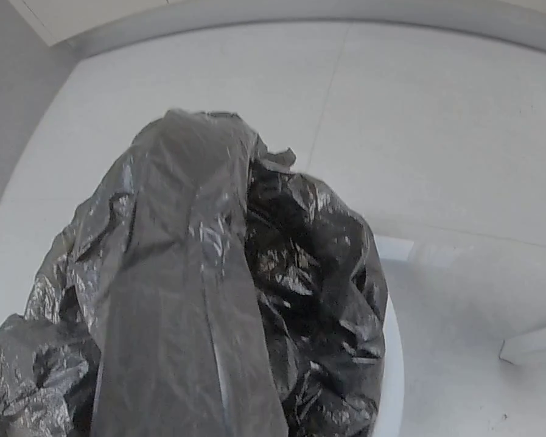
The surface at (459,425) lies at roughly 263 mm from the camera.
Looking at the surface at (302,126) and the surface at (521,389), the camera sits closer to the surface at (521,389).
Comparing how far the surface at (480,406) and the surface at (444,128) are from the camera, the nearer is the surface at (480,406).
The depth of the surface at (423,139) is 447 mm.
The surface at (524,90) is at a depth of 450 mm.
